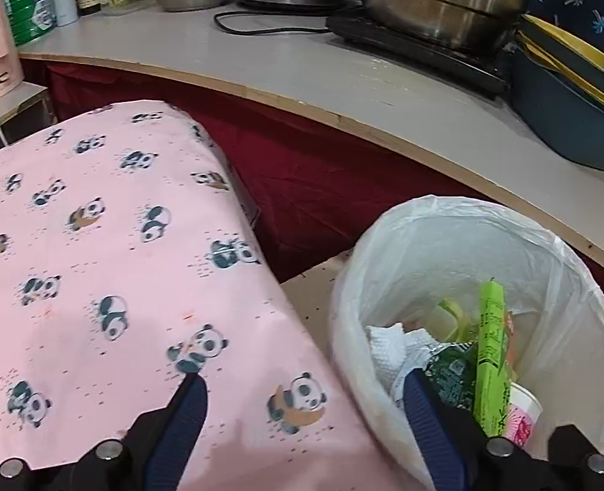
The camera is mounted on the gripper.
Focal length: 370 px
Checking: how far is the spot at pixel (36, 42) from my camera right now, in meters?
The spot at pixel (36, 42) sits about 0.603 meters away.
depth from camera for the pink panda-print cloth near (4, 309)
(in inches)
Somewhere near 8.1 inches.
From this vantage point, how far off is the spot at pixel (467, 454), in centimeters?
The spot at pixel (467, 454) sits about 6.9 centimeters away.
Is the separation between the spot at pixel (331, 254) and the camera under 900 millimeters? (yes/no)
Yes.
